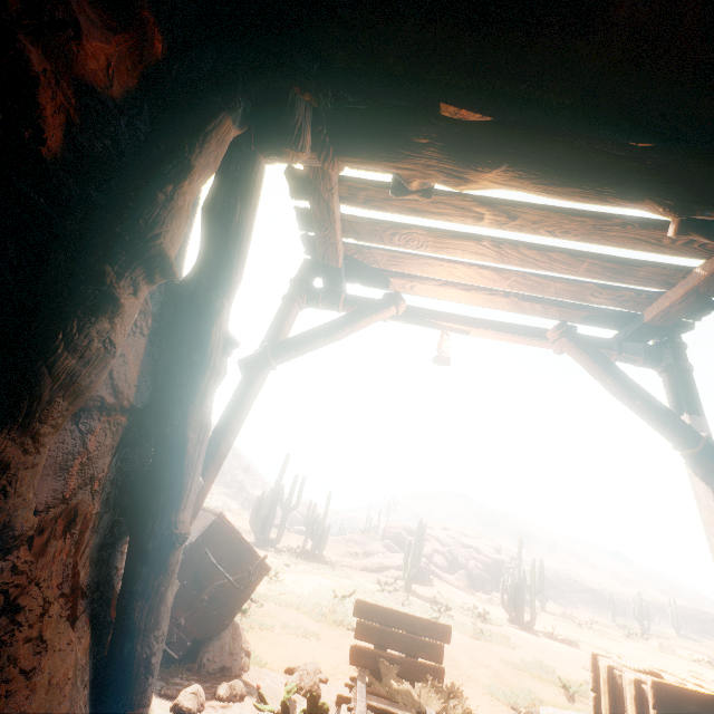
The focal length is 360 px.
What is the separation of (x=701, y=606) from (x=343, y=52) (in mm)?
101259

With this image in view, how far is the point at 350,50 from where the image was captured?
7.14 feet

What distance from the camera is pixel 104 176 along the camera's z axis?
1770 millimetres

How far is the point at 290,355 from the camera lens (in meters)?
4.25

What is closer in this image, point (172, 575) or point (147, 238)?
point (147, 238)

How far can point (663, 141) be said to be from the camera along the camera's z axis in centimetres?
234

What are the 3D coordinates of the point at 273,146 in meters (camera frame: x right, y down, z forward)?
(-0.55, -1.38, 2.35)

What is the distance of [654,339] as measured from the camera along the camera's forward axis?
4.50 m

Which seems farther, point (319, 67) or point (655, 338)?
point (655, 338)

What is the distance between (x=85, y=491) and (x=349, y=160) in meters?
2.79

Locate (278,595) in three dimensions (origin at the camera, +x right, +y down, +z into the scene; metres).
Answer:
(-2.20, 6.68, 10.01)

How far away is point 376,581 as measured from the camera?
17500mm

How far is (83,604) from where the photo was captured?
2.21 m

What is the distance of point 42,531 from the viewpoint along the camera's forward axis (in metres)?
1.90

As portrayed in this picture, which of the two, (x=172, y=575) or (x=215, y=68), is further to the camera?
(x=172, y=575)

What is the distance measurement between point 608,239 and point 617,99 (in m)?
1.45

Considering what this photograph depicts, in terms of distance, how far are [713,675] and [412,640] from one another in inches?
959

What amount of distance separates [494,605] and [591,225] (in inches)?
1035

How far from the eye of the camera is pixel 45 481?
6.12ft

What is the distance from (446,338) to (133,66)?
375 cm

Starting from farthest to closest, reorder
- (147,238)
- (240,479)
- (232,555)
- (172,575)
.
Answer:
(240,479)
(232,555)
(172,575)
(147,238)

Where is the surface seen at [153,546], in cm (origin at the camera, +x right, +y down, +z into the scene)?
(-145, 135, 254)

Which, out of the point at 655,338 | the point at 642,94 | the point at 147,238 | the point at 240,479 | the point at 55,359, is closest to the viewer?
the point at 55,359
